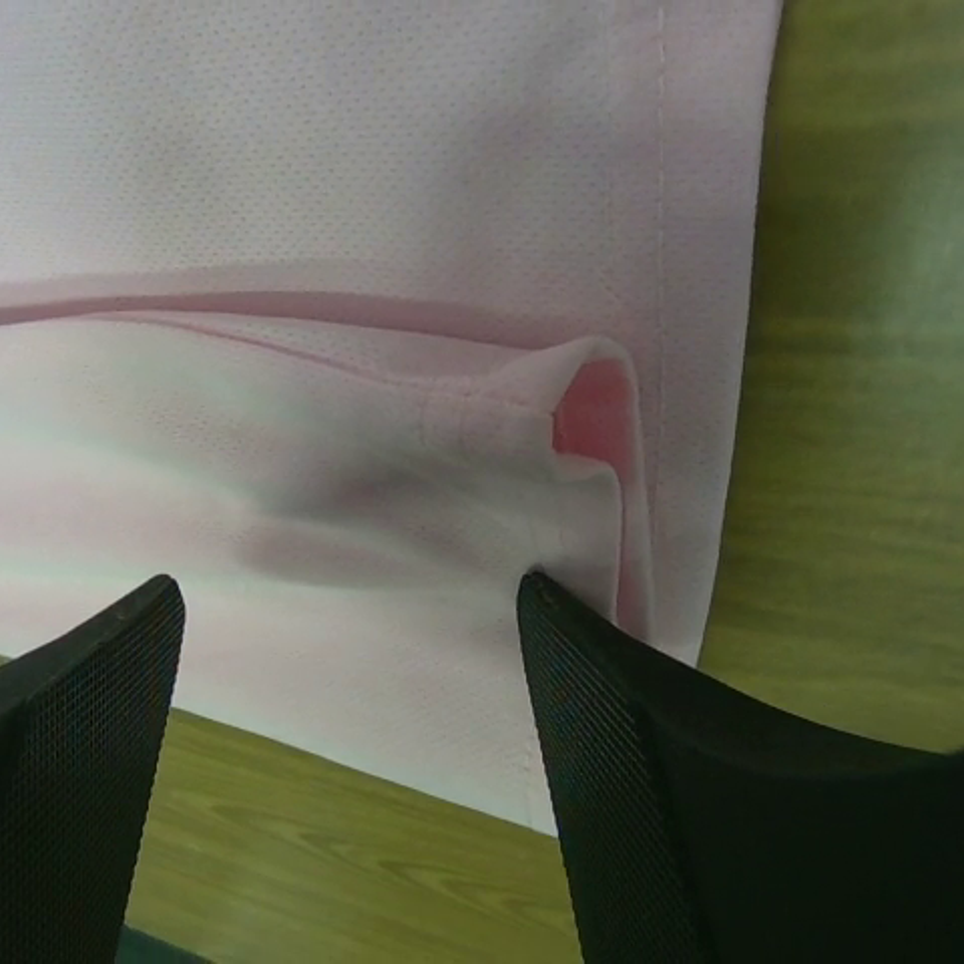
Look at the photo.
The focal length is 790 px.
How far past the fingertips, in the pointing direction, is the cloth at (330,312), in mm?
23 mm
Is the gripper's aim off the cloth at (330,312) by no more than 20 mm?
A. No B. Yes
A
